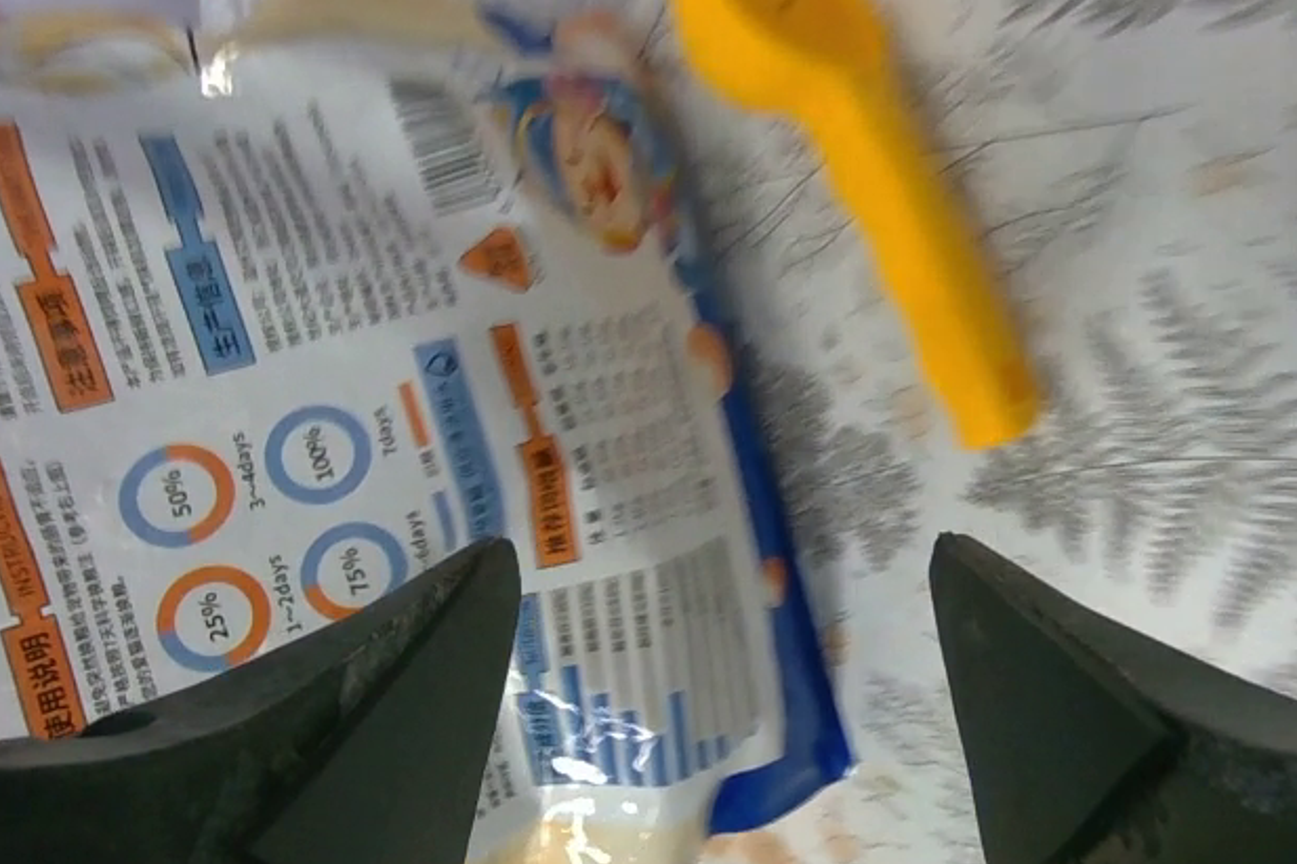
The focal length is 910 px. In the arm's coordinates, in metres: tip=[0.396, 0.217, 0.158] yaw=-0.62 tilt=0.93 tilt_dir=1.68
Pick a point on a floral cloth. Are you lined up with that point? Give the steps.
Floral cloth: pixel (1293, 230)
Where the gripper would land if it went straight down: (1088, 409)
Gap right in the image ~ 0.046 m
Gap up in the image ~ 0.050 m
Image right, in the arm's axes = (cos(yaw), sin(yaw)) = (cos(-0.62), sin(-0.62)) = (0.814, -0.581)
Image up, in the arm's axes = (-sin(yaw), cos(yaw)) = (0.581, 0.814)
Move = gap right * image right + gap up * image up = 0.046 * (0.814, -0.581) + 0.050 * (0.581, 0.814) = (0.066, 0.014) m
Goal = tip + move = (0.396, 0.217) + (0.066, 0.014) = (0.462, 0.231) m
Length of the move = sqrt(0.066**2 + 0.014**2) = 0.067 m
Lined up (within 0.02 m)? 0.067 >= 0.02, so no
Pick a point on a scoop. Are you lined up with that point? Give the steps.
Scoop: pixel (785, 45)
Where the gripper would land if it went straight down: (1088, 409)
Gap right in the image ~ -0.077 m
Gap up in the image ~ 0.101 m
Image right, in the arm's axes = (cos(yaw), sin(yaw)) = (cos(-0.62), sin(-0.62)) = (0.814, -0.581)
Image up, in the arm's axes = (-sin(yaw), cos(yaw)) = (0.581, 0.814)
Move = gap right * image right + gap up * image up = -0.077 * (0.814, -0.581) + 0.101 * (0.581, 0.814) = (-0.004, 0.127) m
Goal = tip + move = (0.396, 0.217) + (-0.004, 0.127) = (0.392, 0.344) m
Length of the move = sqrt((-0.004)**2 + 0.127**2) = 0.127 m
Lined up (within 0.02 m)? 0.127 >= 0.02, so no
